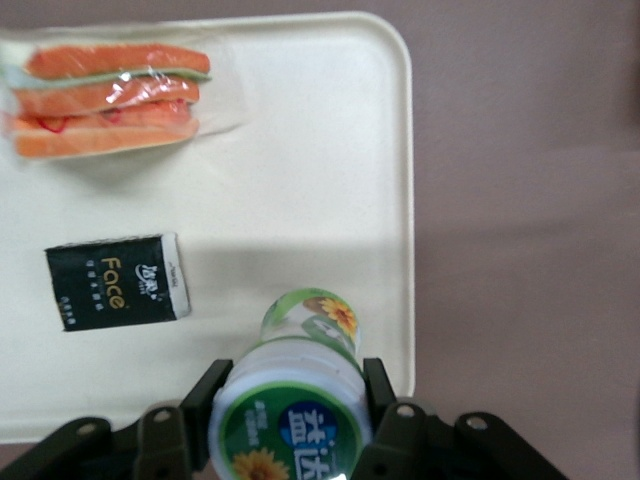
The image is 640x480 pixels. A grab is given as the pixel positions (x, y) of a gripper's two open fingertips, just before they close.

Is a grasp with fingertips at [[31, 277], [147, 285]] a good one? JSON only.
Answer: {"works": false, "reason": "finger_hits_object"}

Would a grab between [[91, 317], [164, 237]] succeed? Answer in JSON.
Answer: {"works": false, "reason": "too_narrow"}

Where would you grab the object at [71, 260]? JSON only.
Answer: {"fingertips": [[117, 220], [137, 332]]}

